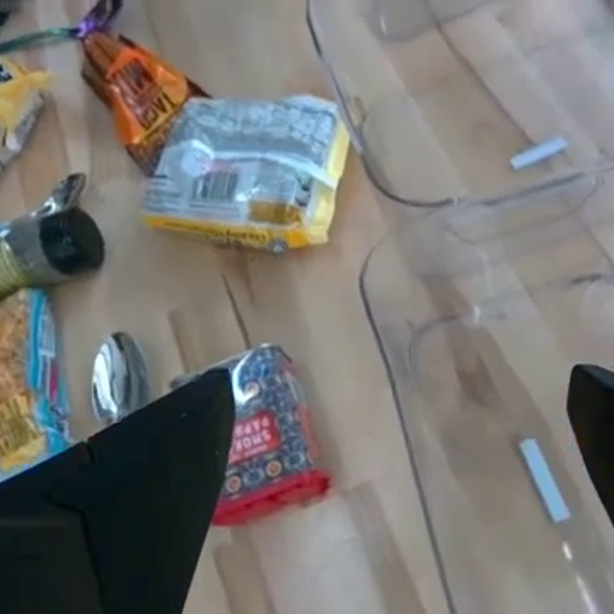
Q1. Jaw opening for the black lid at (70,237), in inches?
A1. 1.5 in

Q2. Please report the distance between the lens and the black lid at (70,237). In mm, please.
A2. 369 mm

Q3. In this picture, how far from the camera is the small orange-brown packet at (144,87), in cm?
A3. 43.6 cm

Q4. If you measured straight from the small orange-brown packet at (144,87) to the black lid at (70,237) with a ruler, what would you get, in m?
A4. 0.144 m

